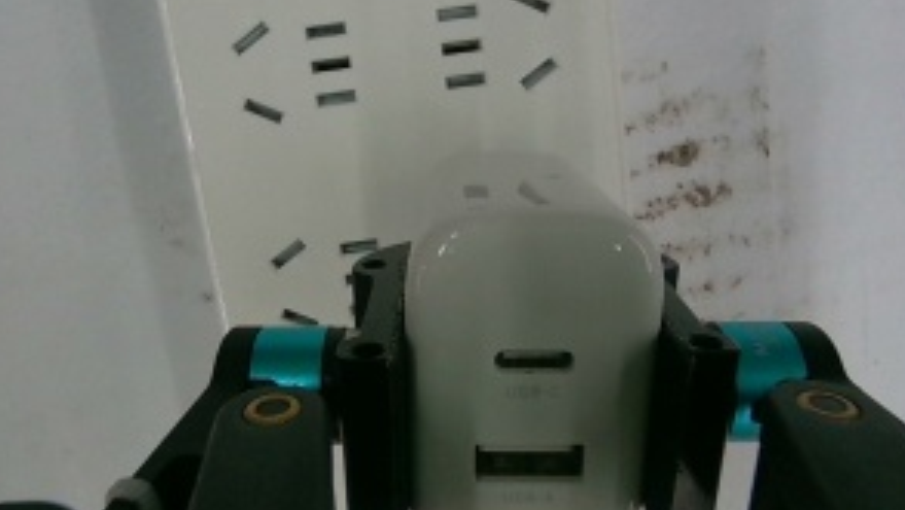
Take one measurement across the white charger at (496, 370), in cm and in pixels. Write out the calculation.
Physical size ≈ 3.0 cm
Opposite edges: (412, 370), (653, 370)
Apparent size = 653 - 412 = 241 px
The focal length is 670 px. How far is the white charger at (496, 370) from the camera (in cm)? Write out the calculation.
Depth = focal length * physical size / apparent size = 670 * 3.0 / 241 = 8.3 cm
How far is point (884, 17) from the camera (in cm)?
15.8
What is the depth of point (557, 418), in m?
0.08
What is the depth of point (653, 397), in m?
0.09
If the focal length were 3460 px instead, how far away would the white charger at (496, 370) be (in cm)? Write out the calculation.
Depth = focal length * physical size / apparent size = 3460 * 3.0 / 241 = 43.1 cm
